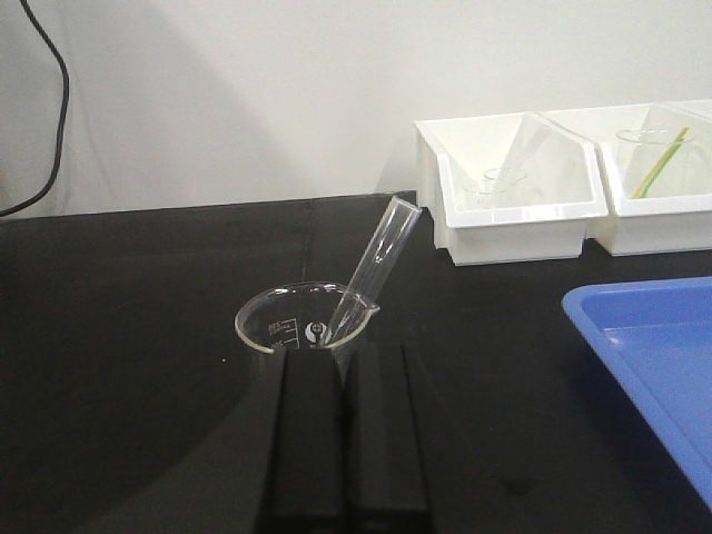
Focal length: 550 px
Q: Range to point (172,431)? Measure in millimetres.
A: Approx. 374 millimeters
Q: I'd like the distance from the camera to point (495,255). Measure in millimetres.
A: Approx. 565 millimeters
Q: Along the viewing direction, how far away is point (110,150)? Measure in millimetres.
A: Approx. 783 millimeters
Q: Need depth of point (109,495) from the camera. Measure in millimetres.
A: Approx. 327 millimeters
